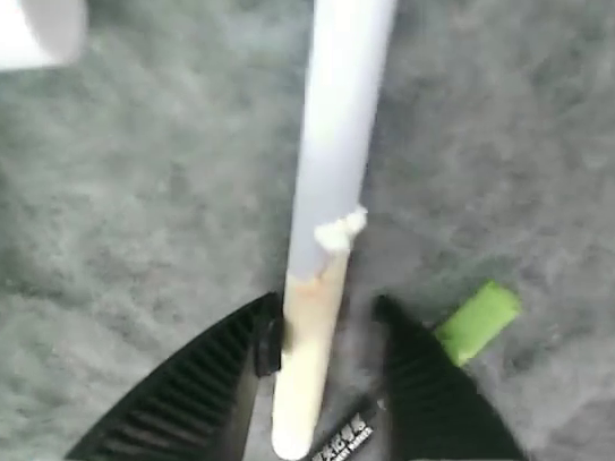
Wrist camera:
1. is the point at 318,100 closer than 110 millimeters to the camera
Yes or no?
yes
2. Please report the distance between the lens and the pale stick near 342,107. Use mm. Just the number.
78
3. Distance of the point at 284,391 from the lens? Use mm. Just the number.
125
